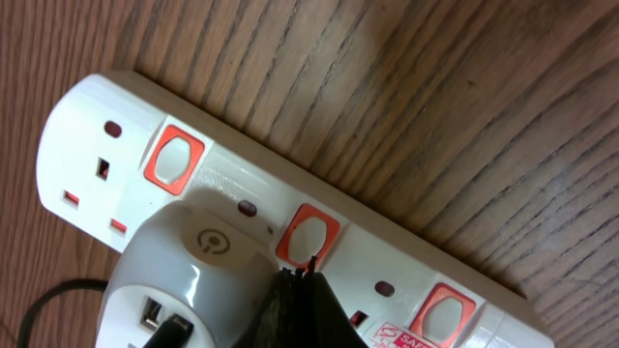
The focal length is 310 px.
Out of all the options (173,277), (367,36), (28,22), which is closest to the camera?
(173,277)

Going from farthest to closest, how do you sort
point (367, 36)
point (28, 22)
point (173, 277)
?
point (28, 22) → point (367, 36) → point (173, 277)

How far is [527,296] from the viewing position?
12.2 cm

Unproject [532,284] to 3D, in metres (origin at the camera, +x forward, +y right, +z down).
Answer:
(0.120, 0.087, 0.043)

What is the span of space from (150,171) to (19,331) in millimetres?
215

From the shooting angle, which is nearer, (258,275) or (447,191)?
(258,275)

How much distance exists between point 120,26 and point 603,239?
0.626 feet

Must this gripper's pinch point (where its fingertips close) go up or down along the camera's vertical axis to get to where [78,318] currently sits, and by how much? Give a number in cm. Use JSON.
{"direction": "down", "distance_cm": 5.8}

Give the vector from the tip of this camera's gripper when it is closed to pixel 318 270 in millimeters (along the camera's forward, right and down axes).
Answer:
(13, 4, -1)

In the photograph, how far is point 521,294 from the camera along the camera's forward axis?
12.2 cm

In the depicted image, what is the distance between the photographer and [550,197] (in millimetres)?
107

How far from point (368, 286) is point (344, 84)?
0.229ft

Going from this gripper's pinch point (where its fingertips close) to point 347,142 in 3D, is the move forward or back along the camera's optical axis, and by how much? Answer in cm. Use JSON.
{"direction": "forward", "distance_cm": 2.0}

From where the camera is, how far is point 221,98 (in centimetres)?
11.9

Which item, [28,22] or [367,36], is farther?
[28,22]

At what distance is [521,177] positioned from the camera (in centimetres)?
10.6

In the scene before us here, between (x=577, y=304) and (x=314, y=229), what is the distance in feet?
0.349

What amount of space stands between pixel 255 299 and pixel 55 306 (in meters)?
0.193

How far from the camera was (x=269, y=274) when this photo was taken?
0.090 m

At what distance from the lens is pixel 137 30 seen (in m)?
0.117

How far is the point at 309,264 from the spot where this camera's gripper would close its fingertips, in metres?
0.013

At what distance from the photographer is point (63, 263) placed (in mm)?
180

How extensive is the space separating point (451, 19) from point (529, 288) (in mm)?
105

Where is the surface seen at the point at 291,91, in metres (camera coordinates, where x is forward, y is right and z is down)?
(0.113, -0.005, -0.029)

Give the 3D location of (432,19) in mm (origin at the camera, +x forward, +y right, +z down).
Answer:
(95, 38, -47)

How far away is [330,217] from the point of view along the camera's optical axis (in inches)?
4.16
